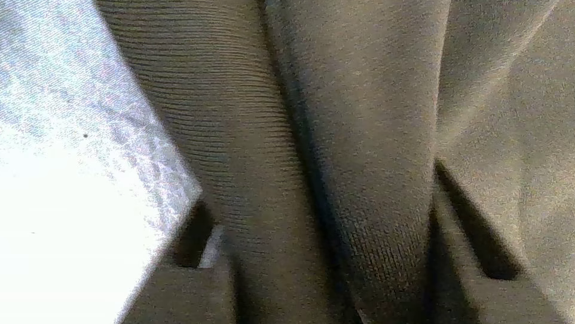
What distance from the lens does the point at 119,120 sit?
11.3 cm

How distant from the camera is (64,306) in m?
0.117

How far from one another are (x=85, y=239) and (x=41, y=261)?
1.3cm

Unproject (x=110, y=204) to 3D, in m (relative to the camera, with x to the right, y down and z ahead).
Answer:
(-0.053, 0.013, 0.117)

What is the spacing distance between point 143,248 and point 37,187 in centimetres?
3.5

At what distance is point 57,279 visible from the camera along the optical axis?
0.115 m

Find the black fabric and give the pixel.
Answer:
(368, 97)

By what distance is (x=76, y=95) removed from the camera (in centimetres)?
10.6

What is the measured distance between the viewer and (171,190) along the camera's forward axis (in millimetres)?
124

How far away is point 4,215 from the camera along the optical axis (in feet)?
0.344

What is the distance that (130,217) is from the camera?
0.120m

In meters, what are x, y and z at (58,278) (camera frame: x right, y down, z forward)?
(-0.067, 0.034, 0.115)

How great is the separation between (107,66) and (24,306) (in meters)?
0.073

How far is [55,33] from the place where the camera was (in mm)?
101

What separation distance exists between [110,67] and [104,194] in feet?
0.120
